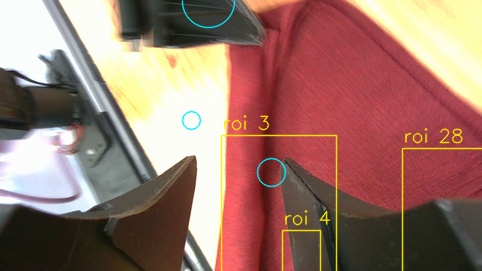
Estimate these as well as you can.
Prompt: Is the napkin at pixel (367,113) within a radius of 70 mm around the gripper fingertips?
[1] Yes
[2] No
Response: [2] No

